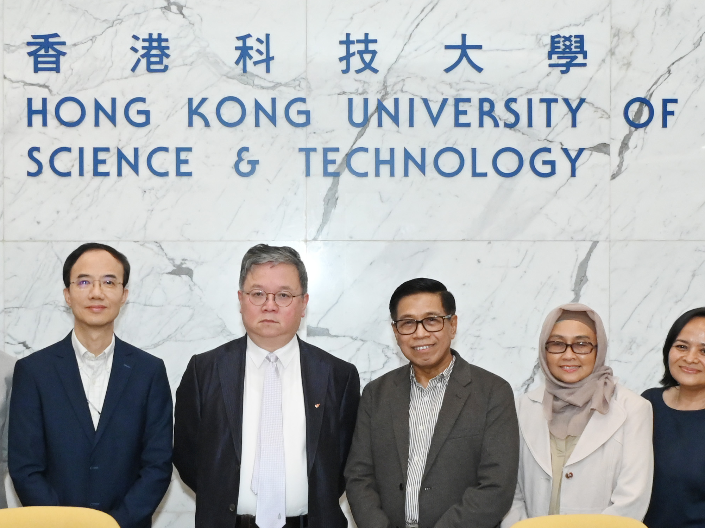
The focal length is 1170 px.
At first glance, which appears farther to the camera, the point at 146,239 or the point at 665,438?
the point at 146,239

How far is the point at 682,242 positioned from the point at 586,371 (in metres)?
1.52

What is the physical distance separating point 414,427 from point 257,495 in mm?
553

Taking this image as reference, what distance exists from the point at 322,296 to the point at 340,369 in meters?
1.17

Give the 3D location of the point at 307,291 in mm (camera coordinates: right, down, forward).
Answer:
(-178, 112, 4595)

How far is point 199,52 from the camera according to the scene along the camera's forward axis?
505 cm

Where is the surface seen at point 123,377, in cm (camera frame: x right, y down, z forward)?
(-77, 38, 387)

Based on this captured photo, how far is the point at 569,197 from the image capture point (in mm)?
5059

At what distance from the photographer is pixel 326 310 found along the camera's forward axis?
16.5 ft

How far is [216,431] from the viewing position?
3.74 m

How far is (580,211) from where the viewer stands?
5.05 meters

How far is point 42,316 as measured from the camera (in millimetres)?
4966

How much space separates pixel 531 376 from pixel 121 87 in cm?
214

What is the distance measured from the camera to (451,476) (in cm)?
360

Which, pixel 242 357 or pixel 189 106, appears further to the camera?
pixel 189 106

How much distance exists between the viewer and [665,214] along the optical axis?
16.6ft

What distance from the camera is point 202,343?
16.4 ft

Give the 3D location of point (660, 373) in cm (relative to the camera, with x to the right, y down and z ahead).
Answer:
(132, 47, 502)

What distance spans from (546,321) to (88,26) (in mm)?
2417

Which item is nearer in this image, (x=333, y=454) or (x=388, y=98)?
(x=333, y=454)

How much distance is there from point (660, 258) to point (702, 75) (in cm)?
79
